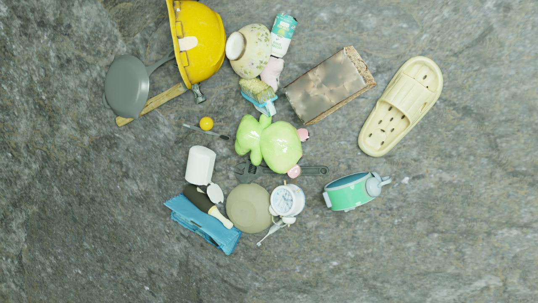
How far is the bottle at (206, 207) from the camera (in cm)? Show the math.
Edges: (186, 186), (231, 228)
Physical size across the line of sight ≈ 18.2 cm
Size in the image = √((231 - 186)² + (228 - 186)²) = 62 px
Focal length ≈ 390 px
Depth = focal length · physical size / size in the image = 390 · 18.2 / 62 = 114.5 cm
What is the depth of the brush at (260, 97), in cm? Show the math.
Edges: (240, 79), (276, 113)
Physical size across the line of sight ≈ 12.9 cm
Size in the image = √((276 - 240)² + (113 - 79)²) = 50 px
Depth = focal length · physical size / size in the image = 390 · 12.9 / 50 = 100.6 cm
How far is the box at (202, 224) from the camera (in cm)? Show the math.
Edges: (167, 200), (236, 244)
Physical size across the line of sight ≈ 24.4 cm
Size in the image = √((236 - 167)² + (244 - 200)²) = 82 px
Depth = focal length · physical size / size in the image = 390 · 24.4 / 82 = 116.0 cm
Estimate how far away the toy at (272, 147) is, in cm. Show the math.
Edges: (236, 132), (302, 154)
Physical size across the line of sight ≈ 18.2 cm
Size in the image = √((302 - 236)² + (154 - 132)²) = 70 px
Depth = focal length · physical size / size in the image = 390 · 18.2 / 70 = 101.4 cm
